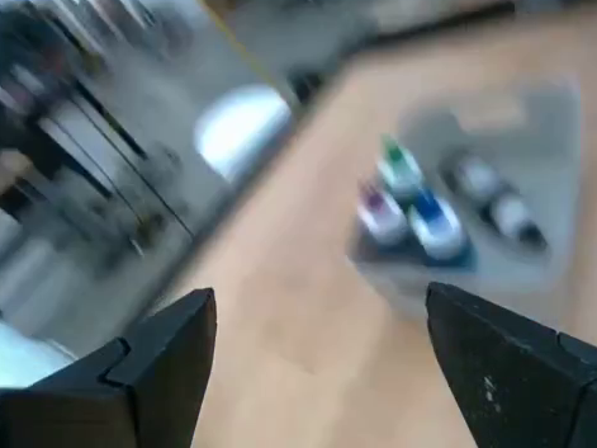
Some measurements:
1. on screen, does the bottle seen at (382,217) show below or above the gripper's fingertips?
above
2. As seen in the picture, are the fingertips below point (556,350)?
no
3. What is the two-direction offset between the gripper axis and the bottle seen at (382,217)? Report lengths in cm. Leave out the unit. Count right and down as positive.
[6.2, 4.0]
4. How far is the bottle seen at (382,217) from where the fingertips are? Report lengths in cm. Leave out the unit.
19.4
